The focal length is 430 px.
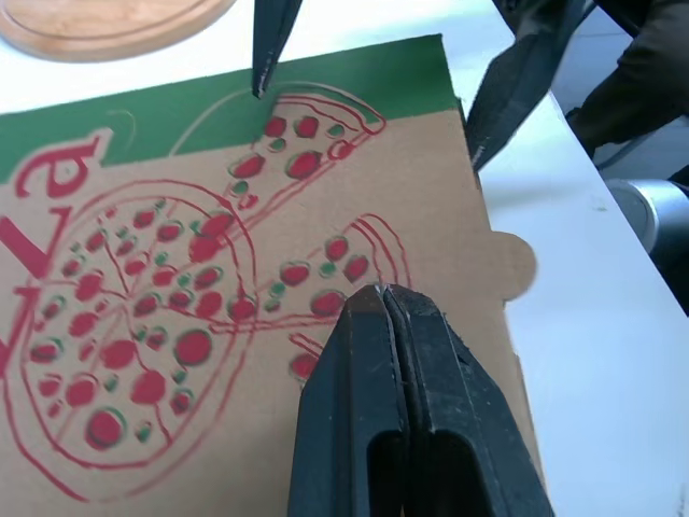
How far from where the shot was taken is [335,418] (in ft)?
0.206

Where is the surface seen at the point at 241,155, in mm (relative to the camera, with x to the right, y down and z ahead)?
(-38, -37, 150)

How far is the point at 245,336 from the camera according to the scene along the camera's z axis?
0.374ft

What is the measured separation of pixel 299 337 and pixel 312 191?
0.158 ft

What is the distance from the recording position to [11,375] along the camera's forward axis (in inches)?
4.87

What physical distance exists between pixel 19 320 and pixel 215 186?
74mm

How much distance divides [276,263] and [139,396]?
50 millimetres

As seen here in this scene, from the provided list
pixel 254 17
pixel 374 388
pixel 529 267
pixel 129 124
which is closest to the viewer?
pixel 374 388

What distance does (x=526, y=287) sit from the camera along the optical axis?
0.343ft

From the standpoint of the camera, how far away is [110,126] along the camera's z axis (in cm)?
17.5

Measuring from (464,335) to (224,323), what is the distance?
64 millimetres

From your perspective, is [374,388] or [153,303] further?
[153,303]

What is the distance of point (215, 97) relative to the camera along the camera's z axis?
0.169 m

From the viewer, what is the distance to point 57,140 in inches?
7.02

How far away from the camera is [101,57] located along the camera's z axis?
0.984 feet

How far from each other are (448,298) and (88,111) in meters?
0.175

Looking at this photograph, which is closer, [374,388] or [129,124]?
[374,388]

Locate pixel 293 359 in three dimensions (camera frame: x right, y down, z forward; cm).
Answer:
(-1.4, 2.5, 10.8)

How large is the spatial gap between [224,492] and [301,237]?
68 mm

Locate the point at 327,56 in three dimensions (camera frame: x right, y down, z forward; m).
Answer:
(-0.009, -0.080, 0.167)

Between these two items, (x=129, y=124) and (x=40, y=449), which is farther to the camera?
(x=129, y=124)

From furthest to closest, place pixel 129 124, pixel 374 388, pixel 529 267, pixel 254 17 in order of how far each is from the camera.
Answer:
pixel 129 124 → pixel 254 17 → pixel 529 267 → pixel 374 388

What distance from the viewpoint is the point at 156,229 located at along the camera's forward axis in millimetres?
141
